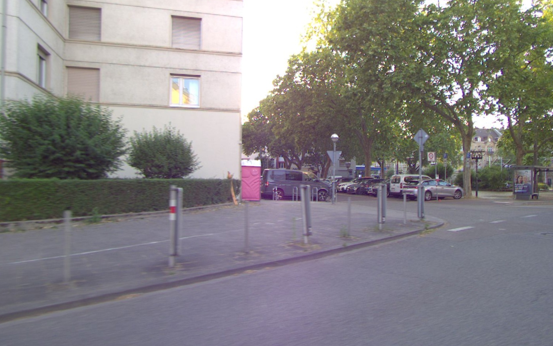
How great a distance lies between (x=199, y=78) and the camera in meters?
20.8

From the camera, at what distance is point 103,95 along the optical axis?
19649 mm

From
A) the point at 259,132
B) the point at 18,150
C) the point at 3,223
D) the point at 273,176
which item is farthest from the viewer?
the point at 259,132

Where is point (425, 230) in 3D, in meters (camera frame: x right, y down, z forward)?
(3.83, 1.43, 9.90)

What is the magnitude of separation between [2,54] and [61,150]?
582 centimetres

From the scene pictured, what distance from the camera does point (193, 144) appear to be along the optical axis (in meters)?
20.7

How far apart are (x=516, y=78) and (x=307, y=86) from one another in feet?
65.0

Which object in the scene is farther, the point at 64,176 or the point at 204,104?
the point at 204,104

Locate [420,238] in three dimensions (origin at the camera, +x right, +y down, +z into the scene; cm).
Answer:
(334, 144, 897)

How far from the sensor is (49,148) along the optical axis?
1117cm

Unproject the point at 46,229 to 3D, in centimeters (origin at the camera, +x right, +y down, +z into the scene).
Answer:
(-515, 121, 865)

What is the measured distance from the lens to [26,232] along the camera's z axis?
8.26 meters

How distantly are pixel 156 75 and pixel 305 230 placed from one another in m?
15.3

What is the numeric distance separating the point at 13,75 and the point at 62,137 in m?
5.18

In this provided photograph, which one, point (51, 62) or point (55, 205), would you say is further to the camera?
point (51, 62)

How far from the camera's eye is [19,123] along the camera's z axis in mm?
11211

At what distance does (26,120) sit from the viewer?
1105 centimetres

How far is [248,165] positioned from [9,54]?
39.3ft

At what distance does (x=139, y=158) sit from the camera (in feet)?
47.3

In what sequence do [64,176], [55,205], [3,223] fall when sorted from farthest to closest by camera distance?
[64,176], [55,205], [3,223]

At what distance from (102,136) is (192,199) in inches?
146

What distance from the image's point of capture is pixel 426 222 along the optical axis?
434 inches
